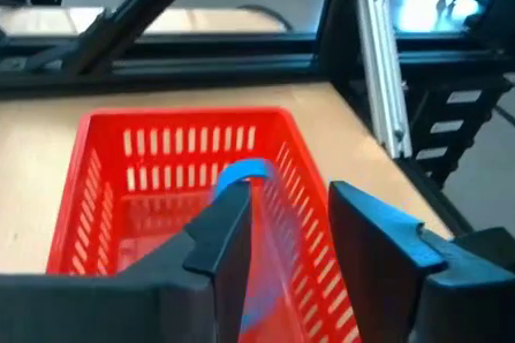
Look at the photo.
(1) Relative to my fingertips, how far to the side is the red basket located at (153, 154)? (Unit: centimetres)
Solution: left by 7.0
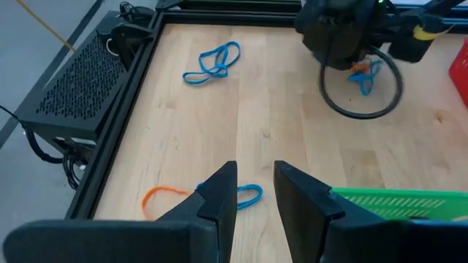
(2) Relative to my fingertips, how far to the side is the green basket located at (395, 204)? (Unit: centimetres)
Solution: right by 15.5
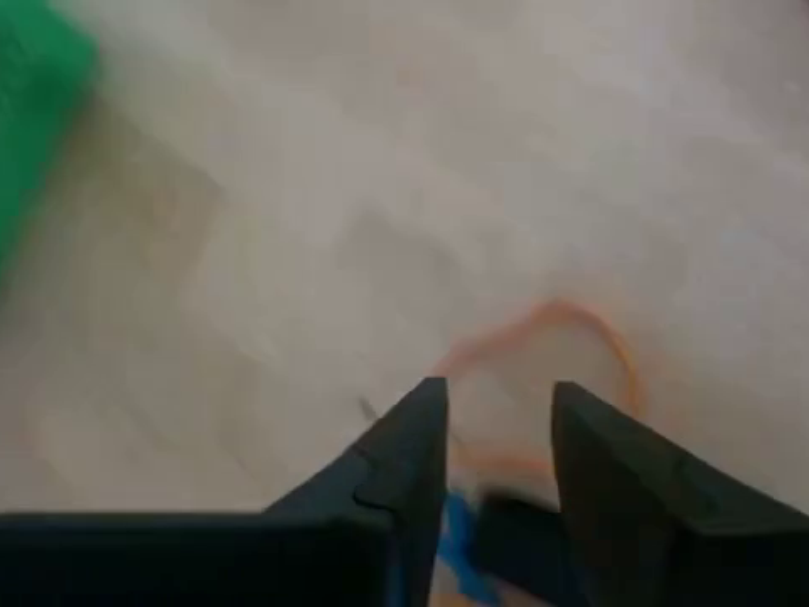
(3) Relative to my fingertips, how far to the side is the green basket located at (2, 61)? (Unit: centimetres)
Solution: left by 17.1
